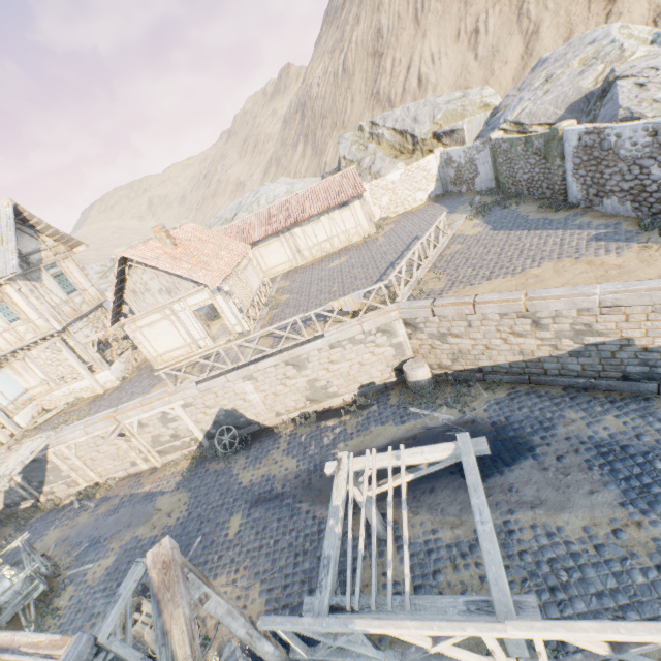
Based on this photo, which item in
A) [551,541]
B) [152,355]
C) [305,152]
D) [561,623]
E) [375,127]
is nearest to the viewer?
[561,623]

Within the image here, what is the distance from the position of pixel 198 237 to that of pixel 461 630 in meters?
20.3

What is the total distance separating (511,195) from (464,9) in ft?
139

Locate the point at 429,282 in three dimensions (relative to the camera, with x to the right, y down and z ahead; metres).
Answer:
(4.03, -1.96, 13.49)

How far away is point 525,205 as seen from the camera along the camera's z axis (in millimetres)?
16578

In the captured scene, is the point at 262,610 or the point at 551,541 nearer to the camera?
the point at 551,541

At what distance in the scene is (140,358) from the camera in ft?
67.6

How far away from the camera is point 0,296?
15.5m

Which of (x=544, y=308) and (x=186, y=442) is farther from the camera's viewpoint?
(x=186, y=442)

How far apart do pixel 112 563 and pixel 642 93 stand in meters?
26.5

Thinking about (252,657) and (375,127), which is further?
(375,127)

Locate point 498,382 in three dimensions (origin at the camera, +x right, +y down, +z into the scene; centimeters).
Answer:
(602, 187, 1185)

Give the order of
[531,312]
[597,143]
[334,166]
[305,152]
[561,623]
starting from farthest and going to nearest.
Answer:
[305,152] > [334,166] > [597,143] > [531,312] > [561,623]

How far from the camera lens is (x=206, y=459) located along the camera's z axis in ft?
48.8

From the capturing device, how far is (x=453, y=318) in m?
11.5

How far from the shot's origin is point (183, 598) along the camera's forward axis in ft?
9.96

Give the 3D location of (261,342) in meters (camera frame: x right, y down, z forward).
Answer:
(-3.18, 0.55, 15.28)

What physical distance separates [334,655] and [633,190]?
15.0 meters

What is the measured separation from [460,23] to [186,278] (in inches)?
2027

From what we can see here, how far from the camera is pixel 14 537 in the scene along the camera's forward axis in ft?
51.9

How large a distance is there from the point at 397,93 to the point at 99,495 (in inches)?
2135

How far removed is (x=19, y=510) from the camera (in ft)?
57.3

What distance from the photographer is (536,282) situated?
10391mm
